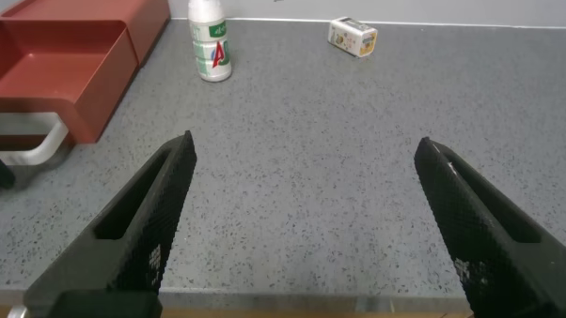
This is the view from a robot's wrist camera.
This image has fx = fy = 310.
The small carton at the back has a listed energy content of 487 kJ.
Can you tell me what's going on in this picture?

Two dark gripper fingers reach over a speckled grey surface with a reddish-brown drawer-like box, a white bottle and a small carton towards the back.

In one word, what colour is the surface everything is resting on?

Grey

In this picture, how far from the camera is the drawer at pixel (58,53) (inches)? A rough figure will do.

19

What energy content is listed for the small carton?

487 kJ

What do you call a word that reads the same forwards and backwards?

A palindrome

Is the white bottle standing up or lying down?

The white bottle is standing upright.

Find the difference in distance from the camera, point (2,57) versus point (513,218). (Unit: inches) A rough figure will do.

14

